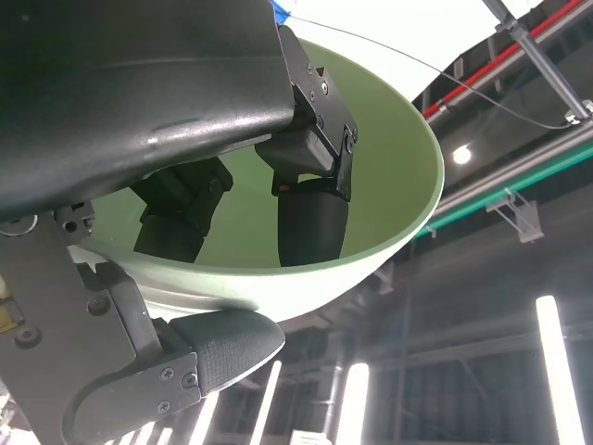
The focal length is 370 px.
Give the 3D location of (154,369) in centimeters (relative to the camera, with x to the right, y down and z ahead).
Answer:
(-3.3, 3.2, 7.9)

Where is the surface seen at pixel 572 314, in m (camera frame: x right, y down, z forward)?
(2.147, 0.730, 2.851)

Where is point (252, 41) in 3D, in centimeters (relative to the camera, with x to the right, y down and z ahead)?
(-1.1, -4.0, 8.0)

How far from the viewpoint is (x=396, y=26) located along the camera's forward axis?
1.828 m

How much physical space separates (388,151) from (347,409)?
4.197 meters

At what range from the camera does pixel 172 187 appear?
0.126m

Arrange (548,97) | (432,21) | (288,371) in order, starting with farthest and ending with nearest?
(288,371) > (548,97) > (432,21)

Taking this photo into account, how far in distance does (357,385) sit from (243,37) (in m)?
4.266

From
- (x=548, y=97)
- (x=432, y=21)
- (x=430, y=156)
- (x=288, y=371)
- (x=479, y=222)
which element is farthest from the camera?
(x=288, y=371)

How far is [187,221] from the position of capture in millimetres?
135

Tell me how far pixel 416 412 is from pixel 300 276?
13.378 feet

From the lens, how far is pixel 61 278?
2.72 inches

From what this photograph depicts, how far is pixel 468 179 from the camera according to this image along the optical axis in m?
3.606

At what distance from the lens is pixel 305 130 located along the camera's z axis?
0.114m

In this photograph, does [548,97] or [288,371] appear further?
[288,371]

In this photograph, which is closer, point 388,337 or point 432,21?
point 432,21

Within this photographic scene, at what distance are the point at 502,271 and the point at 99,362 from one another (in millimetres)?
3857

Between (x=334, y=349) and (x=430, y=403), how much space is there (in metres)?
1.241

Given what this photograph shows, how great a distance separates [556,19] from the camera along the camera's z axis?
3.720 metres

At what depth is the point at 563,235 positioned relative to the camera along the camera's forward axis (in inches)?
121.99

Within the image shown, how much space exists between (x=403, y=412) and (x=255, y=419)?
1.867 metres

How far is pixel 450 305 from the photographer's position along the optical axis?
3666 mm

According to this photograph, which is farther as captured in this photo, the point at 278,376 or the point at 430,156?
the point at 278,376
